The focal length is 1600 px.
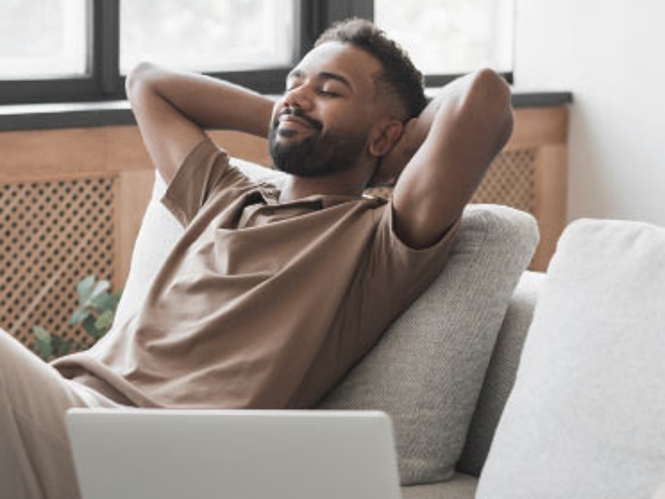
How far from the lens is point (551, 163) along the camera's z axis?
4901 millimetres

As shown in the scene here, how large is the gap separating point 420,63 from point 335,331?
9.07ft

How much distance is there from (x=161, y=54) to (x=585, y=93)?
1.34m

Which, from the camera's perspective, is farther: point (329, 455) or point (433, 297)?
point (433, 297)

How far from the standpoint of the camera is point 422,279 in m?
2.25

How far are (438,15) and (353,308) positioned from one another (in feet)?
9.21

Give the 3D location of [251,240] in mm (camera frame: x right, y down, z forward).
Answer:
(-121, -13, 2371)

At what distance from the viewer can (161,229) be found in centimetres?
264

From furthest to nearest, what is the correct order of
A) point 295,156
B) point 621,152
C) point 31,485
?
point 621,152
point 295,156
point 31,485

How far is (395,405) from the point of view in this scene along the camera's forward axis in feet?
7.20

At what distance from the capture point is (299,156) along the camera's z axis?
8.10ft

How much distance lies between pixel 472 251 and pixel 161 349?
467 mm

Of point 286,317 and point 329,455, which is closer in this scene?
point 329,455

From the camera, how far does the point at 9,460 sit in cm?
195

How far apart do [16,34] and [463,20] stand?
1.57 m

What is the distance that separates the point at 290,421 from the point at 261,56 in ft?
9.83

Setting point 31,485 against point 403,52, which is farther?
point 403,52

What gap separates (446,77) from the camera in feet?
16.1

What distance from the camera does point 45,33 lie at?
407cm

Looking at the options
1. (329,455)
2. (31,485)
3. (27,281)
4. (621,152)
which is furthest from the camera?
(621,152)

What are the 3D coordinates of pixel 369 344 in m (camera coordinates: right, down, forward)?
(0.05, 0.13, 2.26)

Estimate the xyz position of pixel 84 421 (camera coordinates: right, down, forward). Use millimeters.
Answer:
(-264, 183, 1690)

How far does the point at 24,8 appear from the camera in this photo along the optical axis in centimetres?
402
